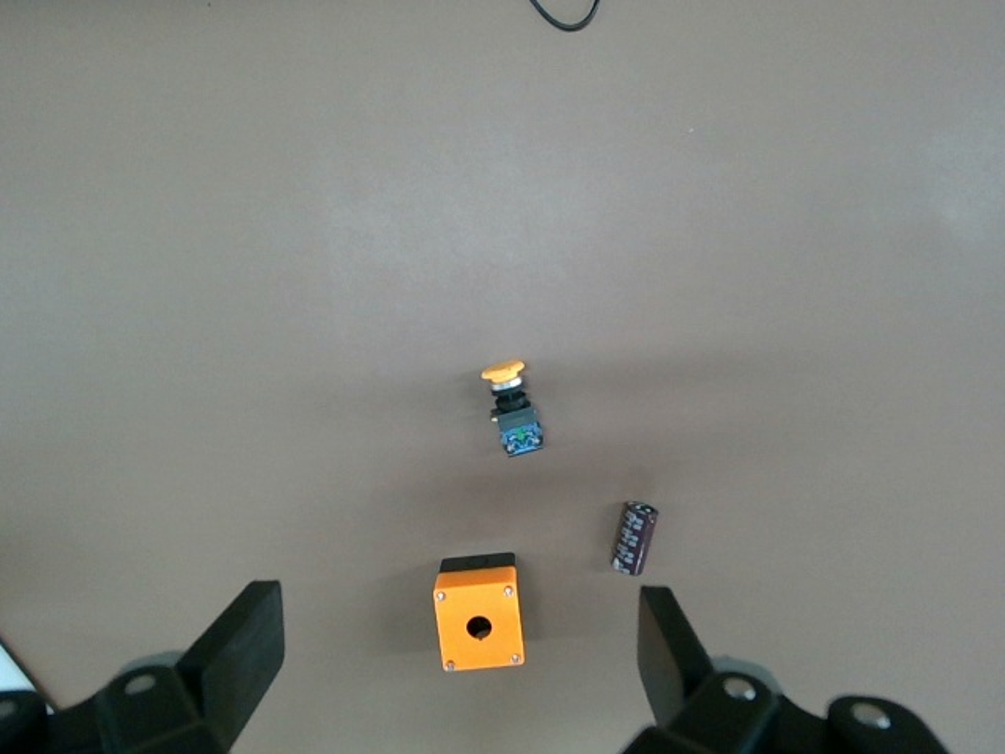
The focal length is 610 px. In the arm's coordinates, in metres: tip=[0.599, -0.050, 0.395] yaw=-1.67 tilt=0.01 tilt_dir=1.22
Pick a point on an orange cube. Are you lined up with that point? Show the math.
Orange cube: pixel (478, 613)
Where the gripper would land: (495, 398)
Offset right in the picture ≈ -0.017 m
Offset up in the picture ≈ -0.182 m
Picture right, in the arm's axes = (cos(yaw), sin(yaw)) = (cos(-1.67), sin(-1.67)) = (-0.099, -0.995)
Picture up, in the arm's axes = (-sin(yaw), cos(yaw)) = (0.995, -0.099)
Move = offset right × picture right + offset up × picture up = -0.017 × (-0.099, -0.995) + (-0.182) × (0.995, -0.099) = (-0.179, 0.035) m
New position = tip + move = (0.599, -0.050) + (-0.179, 0.035) = (0.420, -0.015) m
Length of the move = √((-0.179)² + 0.035²) = 0.182 m
Lined up (within 0.02 m)? 0.182 ≥ 0.02, so no
